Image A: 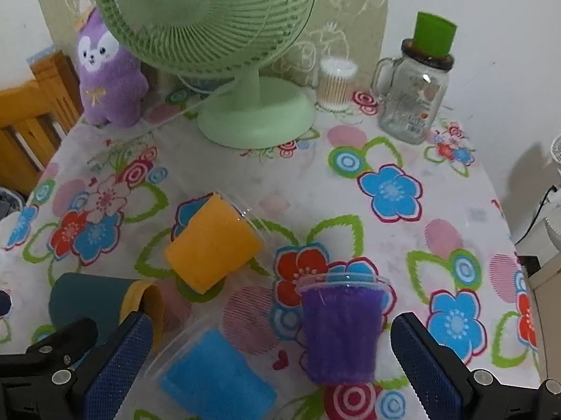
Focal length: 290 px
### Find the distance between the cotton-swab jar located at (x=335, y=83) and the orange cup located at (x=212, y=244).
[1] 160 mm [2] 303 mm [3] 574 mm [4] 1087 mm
[2]

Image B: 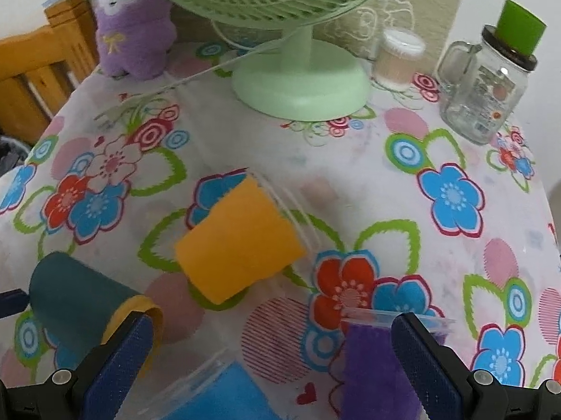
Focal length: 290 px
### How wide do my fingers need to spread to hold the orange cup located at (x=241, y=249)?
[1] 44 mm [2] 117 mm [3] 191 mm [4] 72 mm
[4]

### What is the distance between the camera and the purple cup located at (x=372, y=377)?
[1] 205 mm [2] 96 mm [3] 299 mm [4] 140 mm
[4]

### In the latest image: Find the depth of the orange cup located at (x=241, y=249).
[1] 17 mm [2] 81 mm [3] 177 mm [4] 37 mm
[3]

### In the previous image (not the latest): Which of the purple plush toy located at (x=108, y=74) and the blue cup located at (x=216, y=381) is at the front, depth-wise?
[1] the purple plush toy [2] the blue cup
[2]

